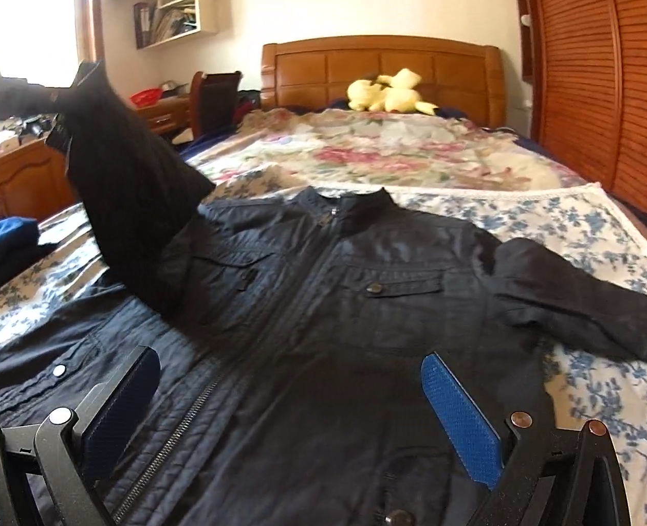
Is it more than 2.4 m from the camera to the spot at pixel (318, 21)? No.
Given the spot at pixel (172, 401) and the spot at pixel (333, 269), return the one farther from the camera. spot at pixel (333, 269)
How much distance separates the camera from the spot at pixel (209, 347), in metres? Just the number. 0.267
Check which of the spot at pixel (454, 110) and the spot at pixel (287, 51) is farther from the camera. spot at pixel (287, 51)
